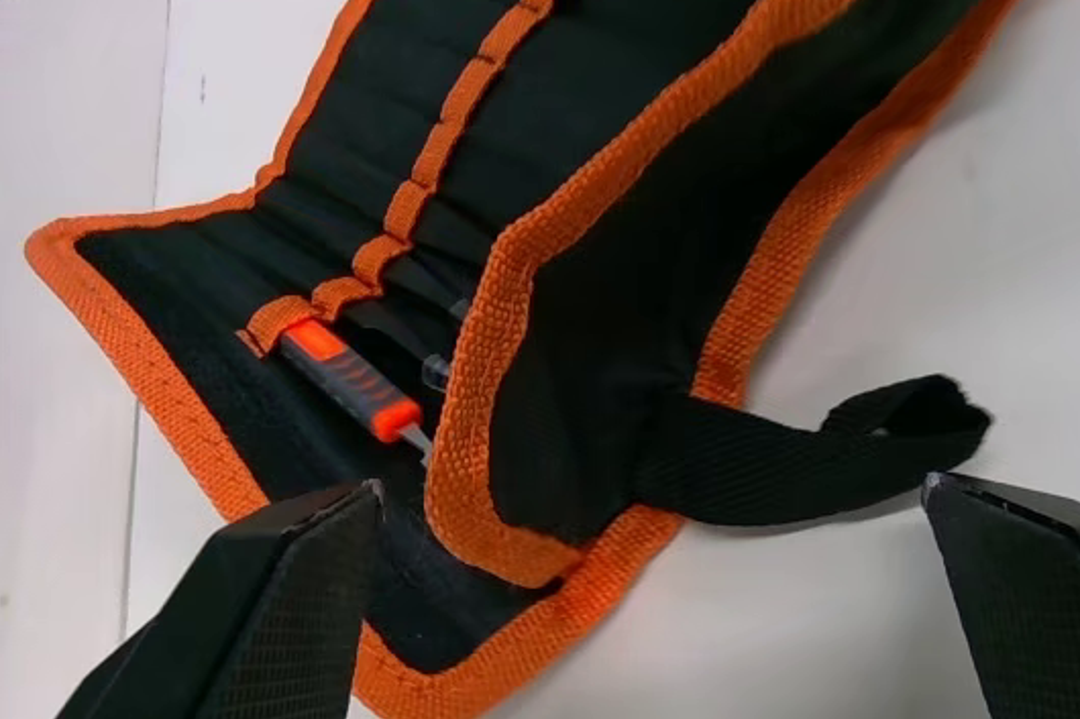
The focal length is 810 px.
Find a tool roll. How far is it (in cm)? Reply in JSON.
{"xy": [520, 243], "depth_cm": 11.2}
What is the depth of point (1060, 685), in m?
0.074
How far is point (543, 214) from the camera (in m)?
0.114
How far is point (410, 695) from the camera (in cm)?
13.4
